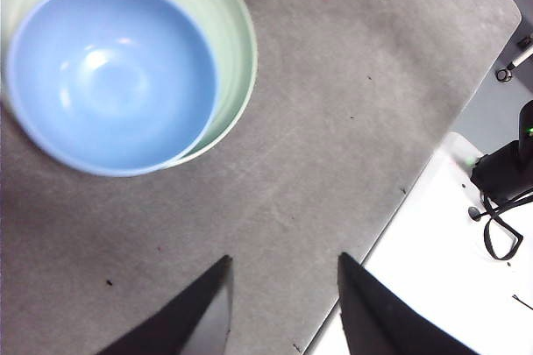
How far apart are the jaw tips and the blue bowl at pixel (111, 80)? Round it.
approx. 27 centimetres
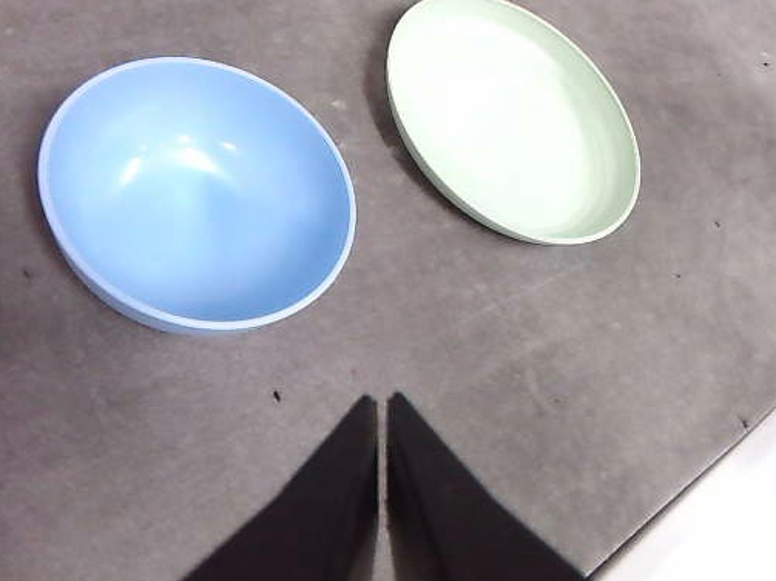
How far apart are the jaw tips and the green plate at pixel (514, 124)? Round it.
approx. 40 centimetres
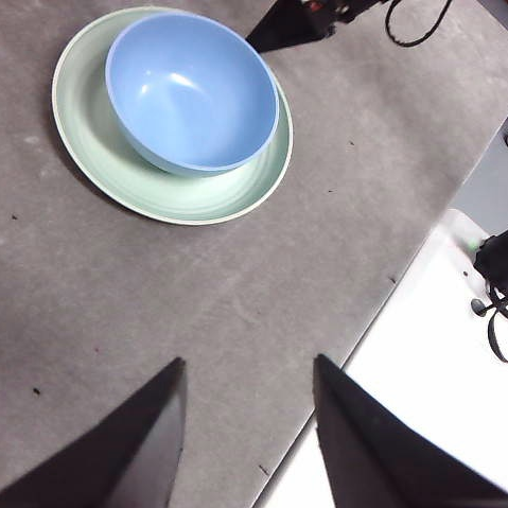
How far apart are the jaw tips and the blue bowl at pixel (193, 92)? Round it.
approx. 38 centimetres
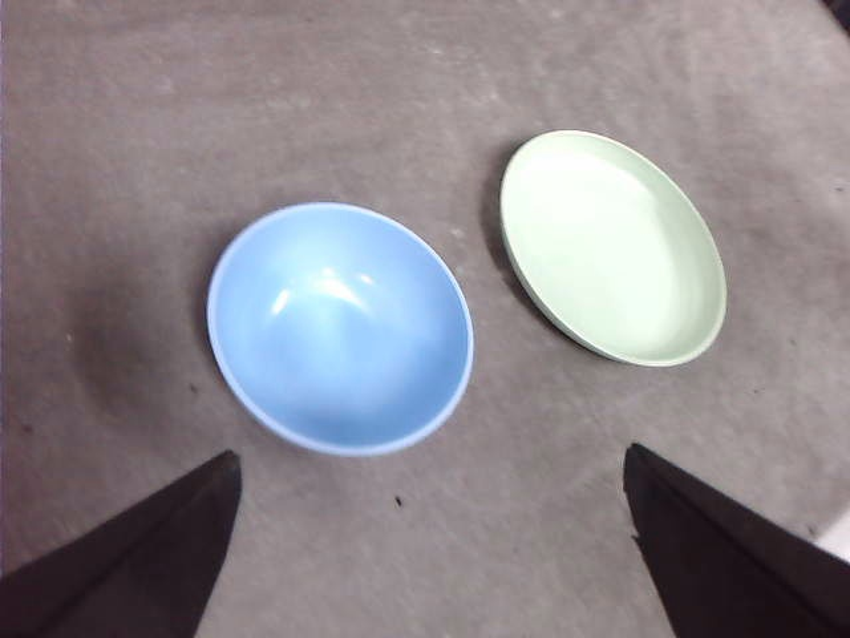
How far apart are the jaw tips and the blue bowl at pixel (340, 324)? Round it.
approx. 24 centimetres
